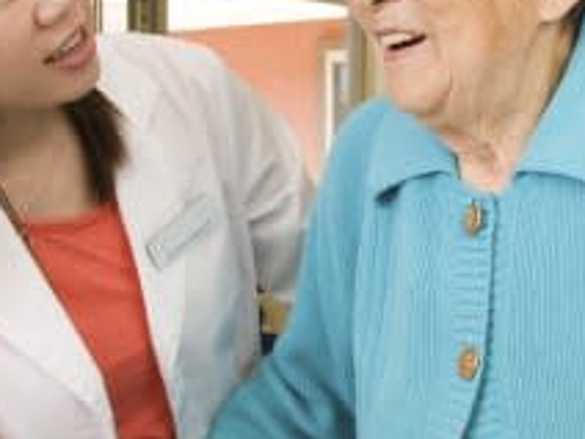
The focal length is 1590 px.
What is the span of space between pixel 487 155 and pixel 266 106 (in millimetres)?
385

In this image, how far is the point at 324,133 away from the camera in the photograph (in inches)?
262

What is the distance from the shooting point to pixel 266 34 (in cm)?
656

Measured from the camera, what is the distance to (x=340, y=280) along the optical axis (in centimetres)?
107

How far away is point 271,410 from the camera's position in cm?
111

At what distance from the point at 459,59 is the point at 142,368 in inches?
14.5

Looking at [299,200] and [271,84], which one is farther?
[271,84]

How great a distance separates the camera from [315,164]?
660 cm

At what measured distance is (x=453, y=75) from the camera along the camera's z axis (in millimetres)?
905

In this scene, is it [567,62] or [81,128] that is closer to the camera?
[567,62]

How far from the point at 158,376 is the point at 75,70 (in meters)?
0.23

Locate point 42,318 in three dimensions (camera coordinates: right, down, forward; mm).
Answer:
(-166, 67, 1088)

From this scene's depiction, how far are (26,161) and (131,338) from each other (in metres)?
0.15

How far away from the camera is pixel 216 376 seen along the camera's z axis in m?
1.16

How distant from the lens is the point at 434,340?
93cm

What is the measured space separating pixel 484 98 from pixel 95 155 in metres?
0.36

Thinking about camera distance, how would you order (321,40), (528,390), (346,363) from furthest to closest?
1. (321,40)
2. (346,363)
3. (528,390)

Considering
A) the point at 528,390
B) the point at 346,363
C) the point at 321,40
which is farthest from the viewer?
the point at 321,40

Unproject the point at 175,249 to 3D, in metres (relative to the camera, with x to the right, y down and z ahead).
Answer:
(-0.08, 0.02, 1.15)

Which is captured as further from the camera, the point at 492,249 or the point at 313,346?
the point at 313,346

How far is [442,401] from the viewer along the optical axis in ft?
2.99

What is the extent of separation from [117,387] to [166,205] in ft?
0.44

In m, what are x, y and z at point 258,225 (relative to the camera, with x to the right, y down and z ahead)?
(-0.03, 0.00, 1.26)
